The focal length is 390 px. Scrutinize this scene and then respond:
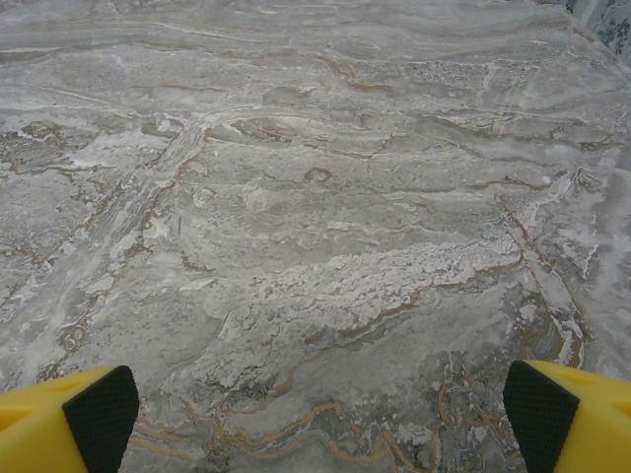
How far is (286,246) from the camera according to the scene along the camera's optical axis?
0.183 meters

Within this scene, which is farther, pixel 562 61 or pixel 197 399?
pixel 562 61

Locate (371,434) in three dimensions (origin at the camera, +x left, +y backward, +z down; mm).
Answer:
(-19, -135, 69)

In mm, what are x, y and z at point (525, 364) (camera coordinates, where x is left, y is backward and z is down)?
(-47, -86, 29)

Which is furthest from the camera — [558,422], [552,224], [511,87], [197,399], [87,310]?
[511,87]

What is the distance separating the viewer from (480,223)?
19.1 centimetres

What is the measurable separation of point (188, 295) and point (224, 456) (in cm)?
6.7

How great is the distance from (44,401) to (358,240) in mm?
137

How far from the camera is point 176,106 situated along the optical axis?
0.817ft

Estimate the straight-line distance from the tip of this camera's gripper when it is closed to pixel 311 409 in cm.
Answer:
5.4

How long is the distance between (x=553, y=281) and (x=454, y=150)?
92mm

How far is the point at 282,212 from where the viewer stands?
0.196 meters

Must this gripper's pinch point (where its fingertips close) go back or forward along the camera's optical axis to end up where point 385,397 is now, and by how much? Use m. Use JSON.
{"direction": "forward", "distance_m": 0.049}

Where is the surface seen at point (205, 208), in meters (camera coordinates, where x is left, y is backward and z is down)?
(0.057, -0.198, -0.015)

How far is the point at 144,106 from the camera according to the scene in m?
0.249

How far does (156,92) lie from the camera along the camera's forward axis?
259 millimetres

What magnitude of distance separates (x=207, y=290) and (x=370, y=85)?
180 mm

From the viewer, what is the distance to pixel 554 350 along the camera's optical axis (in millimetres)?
152

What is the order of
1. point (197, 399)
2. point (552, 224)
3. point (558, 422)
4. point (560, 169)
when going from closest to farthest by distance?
point (558, 422) → point (197, 399) → point (552, 224) → point (560, 169)

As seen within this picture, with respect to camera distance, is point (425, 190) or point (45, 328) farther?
point (425, 190)

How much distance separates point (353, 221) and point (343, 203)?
0.013 metres

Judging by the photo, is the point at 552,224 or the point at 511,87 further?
the point at 511,87

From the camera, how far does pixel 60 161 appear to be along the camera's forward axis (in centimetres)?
21.9

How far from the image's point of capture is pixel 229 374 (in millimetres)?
147

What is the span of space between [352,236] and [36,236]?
15.4cm

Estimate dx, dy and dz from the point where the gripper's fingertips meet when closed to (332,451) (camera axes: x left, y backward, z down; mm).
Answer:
(-4, -38, 39)

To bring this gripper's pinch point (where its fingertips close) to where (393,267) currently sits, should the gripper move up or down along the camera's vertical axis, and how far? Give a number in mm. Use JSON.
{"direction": "up", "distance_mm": 21}
